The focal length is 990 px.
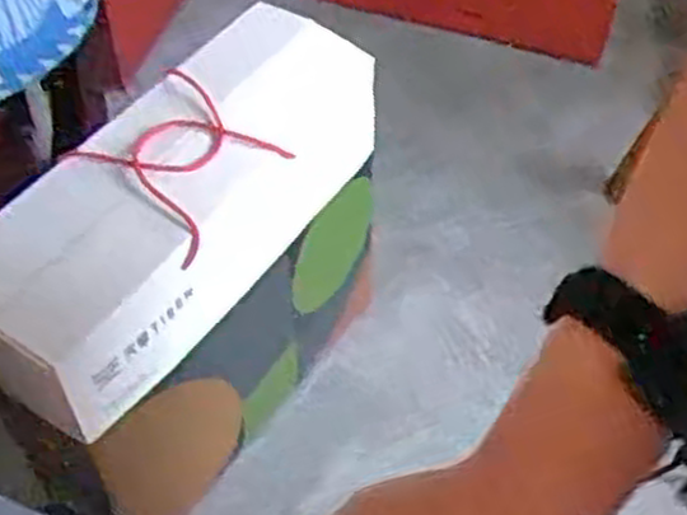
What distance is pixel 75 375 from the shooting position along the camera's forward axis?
0.839 metres

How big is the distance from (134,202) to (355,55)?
29.7cm

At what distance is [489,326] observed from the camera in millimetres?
1332

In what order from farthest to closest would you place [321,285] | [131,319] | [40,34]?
[321,285]
[40,34]
[131,319]

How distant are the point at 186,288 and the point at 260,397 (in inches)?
15.17

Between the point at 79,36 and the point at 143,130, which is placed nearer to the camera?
the point at 143,130

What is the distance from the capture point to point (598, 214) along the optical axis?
56.11 inches

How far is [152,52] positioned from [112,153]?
65.9 centimetres

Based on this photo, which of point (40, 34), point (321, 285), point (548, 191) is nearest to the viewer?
point (40, 34)

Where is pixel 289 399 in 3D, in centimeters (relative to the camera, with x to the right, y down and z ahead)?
(-6.6, 17.5, 124.6)

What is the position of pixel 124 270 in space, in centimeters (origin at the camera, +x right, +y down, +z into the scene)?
(-18.2, 1.0, 84.8)

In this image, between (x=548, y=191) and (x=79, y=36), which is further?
(x=548, y=191)

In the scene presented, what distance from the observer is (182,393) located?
3.936 feet

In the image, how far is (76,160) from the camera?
922mm

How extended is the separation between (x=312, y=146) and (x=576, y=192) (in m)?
0.586

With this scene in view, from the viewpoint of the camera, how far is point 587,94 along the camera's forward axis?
1.477 m

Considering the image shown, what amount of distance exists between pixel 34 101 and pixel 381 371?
1.773 ft

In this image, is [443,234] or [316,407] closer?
[316,407]

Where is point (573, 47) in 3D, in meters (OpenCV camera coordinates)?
(0.402, -0.368, 1.704)

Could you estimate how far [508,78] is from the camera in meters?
1.527

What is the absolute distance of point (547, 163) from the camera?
143.8cm

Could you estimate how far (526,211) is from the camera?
1425 mm

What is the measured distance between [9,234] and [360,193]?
57.7 centimetres
